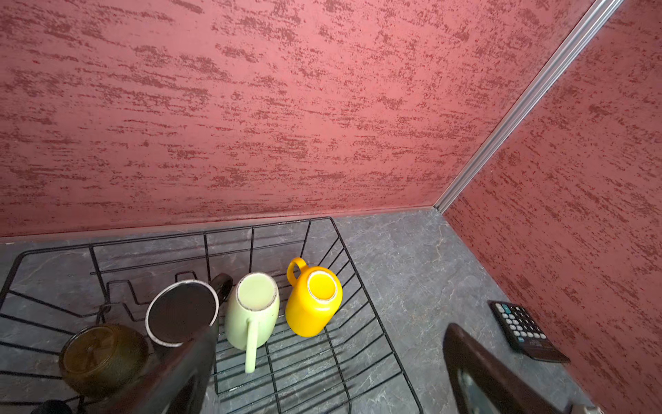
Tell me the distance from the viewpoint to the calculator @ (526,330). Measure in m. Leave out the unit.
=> 0.587
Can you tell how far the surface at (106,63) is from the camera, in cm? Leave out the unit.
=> 30.1
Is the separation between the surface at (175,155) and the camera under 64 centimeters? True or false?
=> true
